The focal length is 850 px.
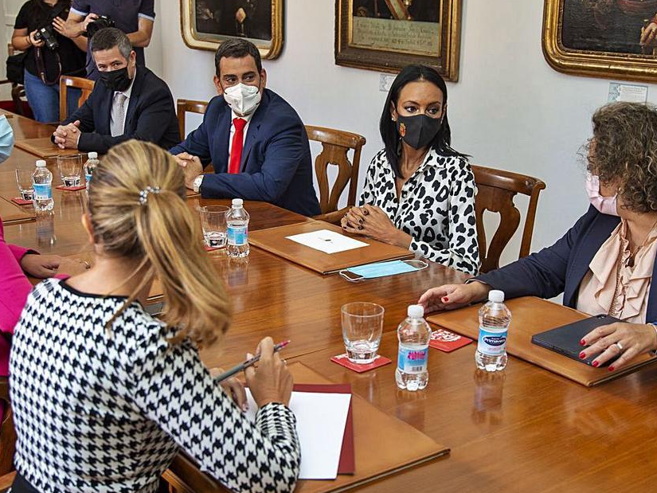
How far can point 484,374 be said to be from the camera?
171cm

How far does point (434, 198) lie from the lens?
289 cm

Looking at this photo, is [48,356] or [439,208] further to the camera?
[439,208]

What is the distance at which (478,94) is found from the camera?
4359mm

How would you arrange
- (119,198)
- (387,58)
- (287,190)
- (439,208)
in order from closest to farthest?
(119,198) < (439,208) < (287,190) < (387,58)

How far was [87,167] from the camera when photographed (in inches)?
132

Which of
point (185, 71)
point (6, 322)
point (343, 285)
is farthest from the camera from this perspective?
point (185, 71)

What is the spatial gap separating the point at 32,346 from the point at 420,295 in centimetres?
109

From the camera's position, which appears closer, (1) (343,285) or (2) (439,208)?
(1) (343,285)

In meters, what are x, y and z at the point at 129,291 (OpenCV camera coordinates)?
(-0.30, 0.07, 1.30)

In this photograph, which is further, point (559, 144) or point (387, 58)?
point (387, 58)

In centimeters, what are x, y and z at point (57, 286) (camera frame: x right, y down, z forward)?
(-43, 6, 134)

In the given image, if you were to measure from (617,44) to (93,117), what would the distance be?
2569mm

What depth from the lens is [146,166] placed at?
1.29 metres

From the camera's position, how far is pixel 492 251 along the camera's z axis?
2920 mm

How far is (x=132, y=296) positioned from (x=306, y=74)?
4385mm

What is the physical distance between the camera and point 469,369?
174 centimetres

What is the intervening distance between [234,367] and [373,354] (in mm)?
319

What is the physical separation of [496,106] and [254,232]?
2013mm

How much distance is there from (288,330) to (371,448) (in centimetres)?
56

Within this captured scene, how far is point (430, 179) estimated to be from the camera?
2.92m

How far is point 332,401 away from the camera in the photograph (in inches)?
61.0

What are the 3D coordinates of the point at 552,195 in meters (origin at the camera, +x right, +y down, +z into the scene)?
(1.08, -0.25, 4.08)
